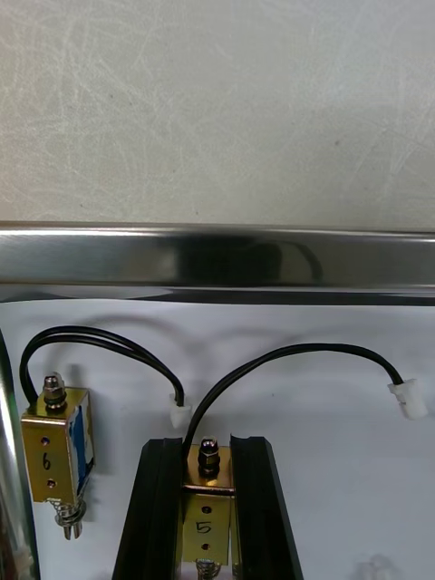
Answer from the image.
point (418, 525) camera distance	126 mm
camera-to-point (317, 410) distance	112 mm
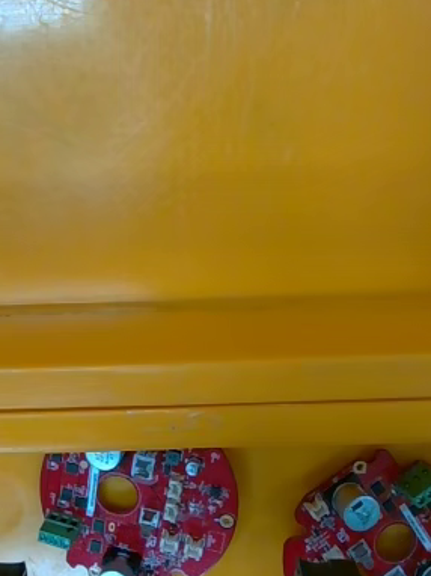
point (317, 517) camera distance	263 mm
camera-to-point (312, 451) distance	270 mm
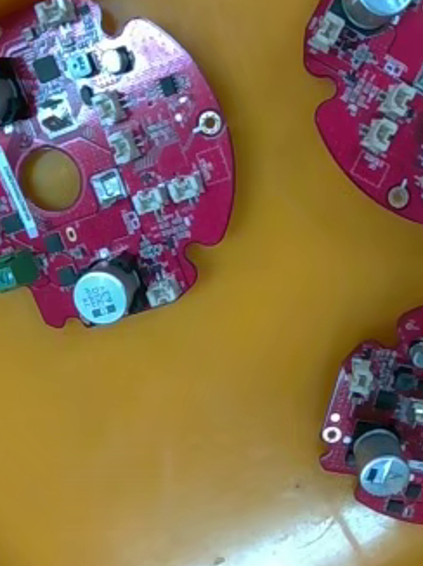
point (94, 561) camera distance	243 mm
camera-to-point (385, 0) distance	171 mm
